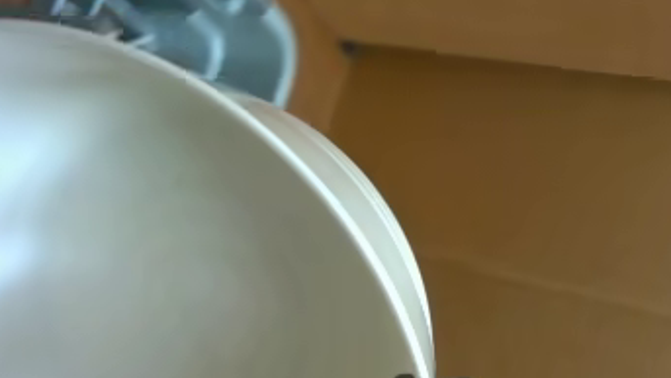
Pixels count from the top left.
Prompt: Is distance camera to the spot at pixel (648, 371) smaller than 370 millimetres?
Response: no

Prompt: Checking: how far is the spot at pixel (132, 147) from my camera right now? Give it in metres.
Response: 0.141 metres

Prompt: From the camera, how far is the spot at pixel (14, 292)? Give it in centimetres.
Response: 15.1 centimetres

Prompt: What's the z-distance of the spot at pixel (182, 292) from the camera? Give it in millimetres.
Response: 157 millimetres

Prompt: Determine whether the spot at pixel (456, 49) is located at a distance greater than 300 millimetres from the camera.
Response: yes

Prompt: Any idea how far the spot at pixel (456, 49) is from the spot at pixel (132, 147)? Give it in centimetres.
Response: 40.9 centimetres

